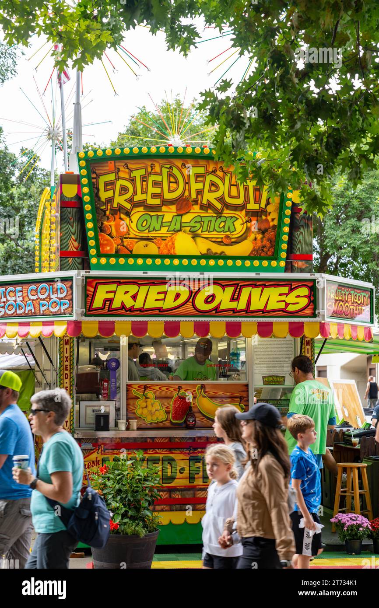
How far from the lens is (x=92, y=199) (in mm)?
8625

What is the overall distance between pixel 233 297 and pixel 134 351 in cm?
180

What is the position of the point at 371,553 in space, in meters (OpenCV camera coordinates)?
(2.21, 3.03, 8.02)

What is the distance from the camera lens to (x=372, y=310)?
31.1 feet

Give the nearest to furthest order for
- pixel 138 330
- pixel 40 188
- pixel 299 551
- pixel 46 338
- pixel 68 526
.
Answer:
pixel 68 526
pixel 299 551
pixel 138 330
pixel 46 338
pixel 40 188

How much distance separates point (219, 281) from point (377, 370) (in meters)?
28.2

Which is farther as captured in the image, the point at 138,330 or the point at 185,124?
the point at 185,124

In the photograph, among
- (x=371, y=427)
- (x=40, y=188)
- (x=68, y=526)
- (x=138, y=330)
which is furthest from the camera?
(x=40, y=188)

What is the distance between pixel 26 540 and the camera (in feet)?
16.2

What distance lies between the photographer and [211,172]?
8906 millimetres

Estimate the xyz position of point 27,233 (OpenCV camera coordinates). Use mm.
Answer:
(-6815, -2960, 27828)

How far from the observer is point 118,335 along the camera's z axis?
8508mm

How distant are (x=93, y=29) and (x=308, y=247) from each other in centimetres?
407

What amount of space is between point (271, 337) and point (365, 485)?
7.78 feet

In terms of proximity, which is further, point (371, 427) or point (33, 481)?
point (371, 427)

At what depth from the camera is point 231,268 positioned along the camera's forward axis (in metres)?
8.92

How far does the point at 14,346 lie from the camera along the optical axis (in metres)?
13.8

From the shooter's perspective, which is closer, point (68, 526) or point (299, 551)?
point (68, 526)

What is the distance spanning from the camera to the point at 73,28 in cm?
743

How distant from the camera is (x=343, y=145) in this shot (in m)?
6.74

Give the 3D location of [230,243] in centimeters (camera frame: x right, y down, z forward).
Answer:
(56, -83, 902)

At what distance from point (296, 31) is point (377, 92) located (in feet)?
3.16

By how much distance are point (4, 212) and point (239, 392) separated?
16898mm
